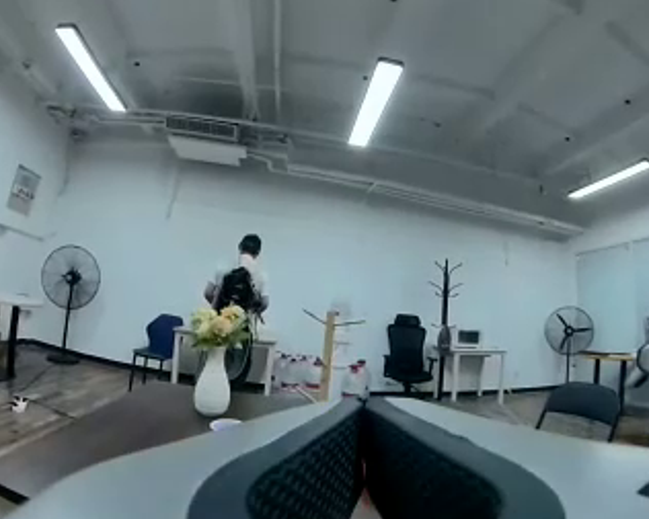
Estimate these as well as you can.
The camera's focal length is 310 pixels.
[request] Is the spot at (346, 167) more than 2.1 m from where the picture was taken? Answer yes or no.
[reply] Yes
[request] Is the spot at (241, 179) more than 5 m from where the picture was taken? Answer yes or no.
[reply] No
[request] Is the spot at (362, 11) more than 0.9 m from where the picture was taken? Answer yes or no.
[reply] Yes
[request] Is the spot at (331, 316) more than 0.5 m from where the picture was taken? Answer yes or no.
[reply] Yes
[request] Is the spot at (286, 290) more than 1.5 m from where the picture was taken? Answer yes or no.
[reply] Yes
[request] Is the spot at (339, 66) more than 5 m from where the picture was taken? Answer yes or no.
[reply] No
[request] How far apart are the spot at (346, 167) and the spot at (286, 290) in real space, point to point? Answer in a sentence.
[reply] The distance of the spot at (346, 167) from the spot at (286, 290) is about 1.8 m.
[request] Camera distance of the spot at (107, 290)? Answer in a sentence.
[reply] The range from the camera to the spot at (107, 290) is 3.5 m.
